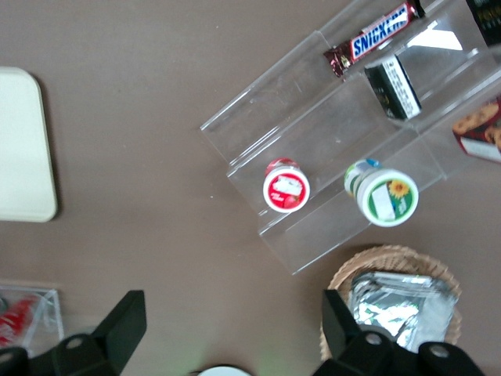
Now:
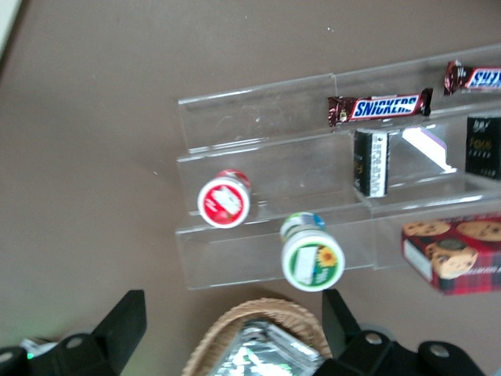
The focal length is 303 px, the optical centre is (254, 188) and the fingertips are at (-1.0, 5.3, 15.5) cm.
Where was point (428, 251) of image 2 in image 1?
[488, 137]
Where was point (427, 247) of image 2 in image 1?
[485, 135]
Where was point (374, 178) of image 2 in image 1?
[403, 100]
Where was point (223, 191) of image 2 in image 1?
[281, 180]
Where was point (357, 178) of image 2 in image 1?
[387, 108]
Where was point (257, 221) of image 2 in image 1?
[319, 191]
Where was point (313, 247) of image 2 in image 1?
[382, 186]
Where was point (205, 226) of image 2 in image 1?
[280, 217]
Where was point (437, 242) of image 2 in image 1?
[493, 124]
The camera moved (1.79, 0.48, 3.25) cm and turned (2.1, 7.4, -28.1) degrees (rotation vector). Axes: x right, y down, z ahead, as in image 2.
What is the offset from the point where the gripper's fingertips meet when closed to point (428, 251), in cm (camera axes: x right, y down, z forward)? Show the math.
Same point in image 1: (488, 137)
Lens distortion: small
With the camera's turn undone = (488, 137) rotated by (-2.1, -7.4, 28.1) degrees = (427, 249)
Shift in y = 249 - 251 = -2 px, too small to triangulate
Depth ~ 28.4 cm
Right of the camera ~ 16.5 cm
Down from the camera ~ 6.0 cm
Offset = (right, down, depth) - fingertips = (16.5, 6.0, 28.4) - (-1.0, 5.3, 15.5) = (17.5, 0.7, 12.9) cm
Between the fingers? no
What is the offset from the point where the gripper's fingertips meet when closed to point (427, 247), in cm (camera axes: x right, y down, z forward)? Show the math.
Same point in image 1: (485, 135)
Lens distortion: small
With the camera's turn undone = (485, 135) rotated by (-2.1, -7.4, 28.1) degrees = (425, 246)
Shift in x = 425 - 427 = -2 px, too small to triangulate
Depth ~ 28.7 cm
Right of the camera ~ 16.6 cm
Down from the camera ~ 5.7 cm
Offset = (right, down, depth) - fingertips = (16.6, 5.7, 28.7) - (-1.0, 5.3, 15.5) = (17.6, 0.4, 13.2) cm
Between the fingers? no
